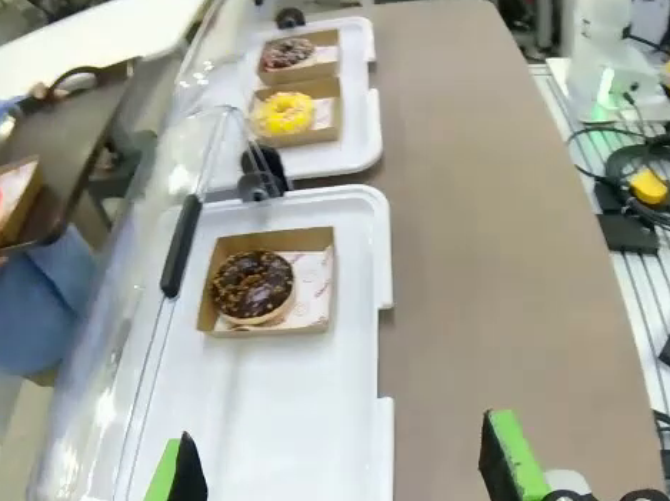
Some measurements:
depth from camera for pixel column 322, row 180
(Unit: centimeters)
Roughly 67.2 centimeters from the viewpoint.
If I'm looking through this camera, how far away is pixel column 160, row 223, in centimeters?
Close to 38.9 centimeters.
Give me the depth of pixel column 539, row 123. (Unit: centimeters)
I'd say 69.0 centimeters.
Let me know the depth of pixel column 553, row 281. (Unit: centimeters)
Close to 52.0 centimeters.
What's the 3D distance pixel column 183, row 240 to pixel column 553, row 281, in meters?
Somewhere around 0.379 meters.
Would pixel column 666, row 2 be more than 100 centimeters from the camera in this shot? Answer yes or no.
Yes.
